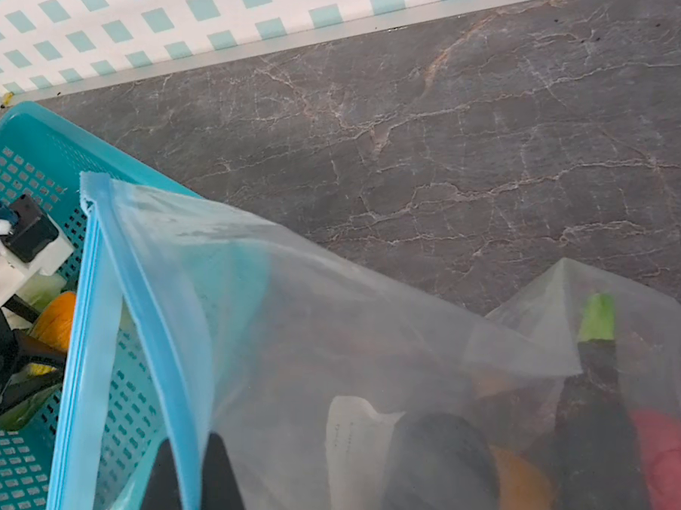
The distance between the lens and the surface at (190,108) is 50.1 centimetres.
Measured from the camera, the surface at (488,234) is 38.4 centimetres away.
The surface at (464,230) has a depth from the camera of 38.8 centimetres.
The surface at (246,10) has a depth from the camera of 50.2 centimetres.
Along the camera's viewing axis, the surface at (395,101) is 43.9 centimetres out.
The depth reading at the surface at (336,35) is 48.9 centimetres.
